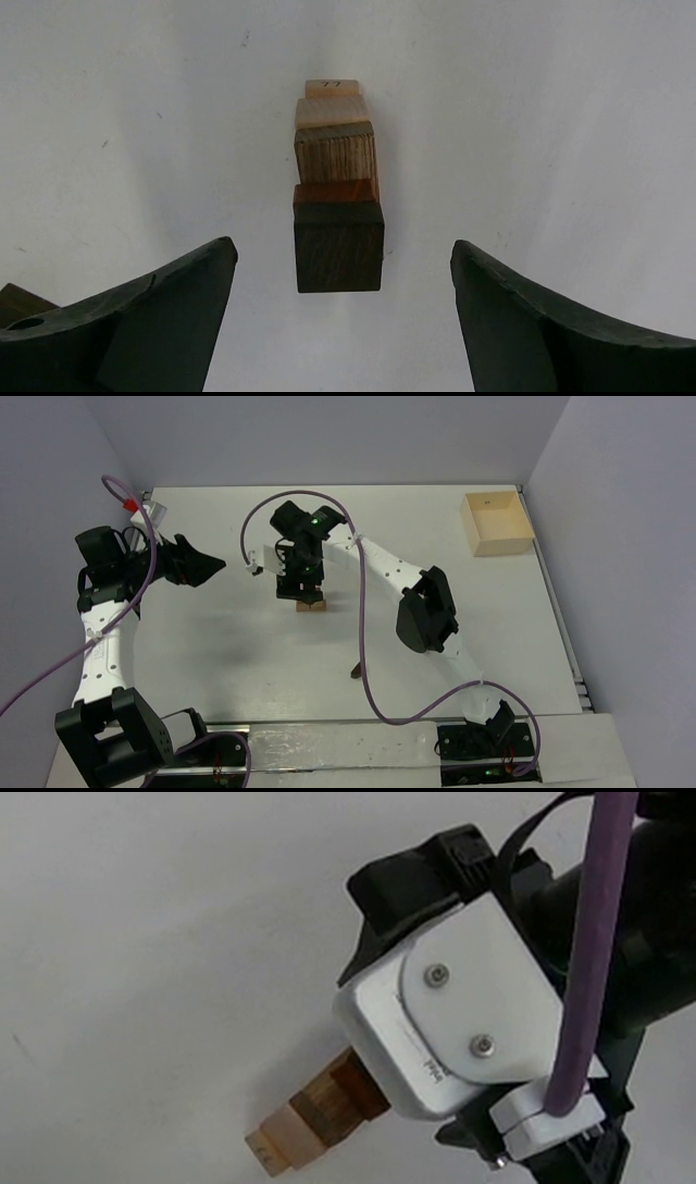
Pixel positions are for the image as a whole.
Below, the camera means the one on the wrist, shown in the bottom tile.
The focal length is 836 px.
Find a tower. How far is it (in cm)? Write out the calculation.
Location: (307, 1121)
Endpoints: (297, 1093), (333, 1144)
Span in the image = sqrt((333 - 297)^2 + (1144 - 1093)^2) = 62 px
Physical span: about 2.8 cm
Depth = focal length * physical span / span in the image = 836 * 2.8 / 62 = 37.8 cm
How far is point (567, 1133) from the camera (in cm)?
21.6
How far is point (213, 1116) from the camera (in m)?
0.420
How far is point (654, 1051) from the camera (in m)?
0.598
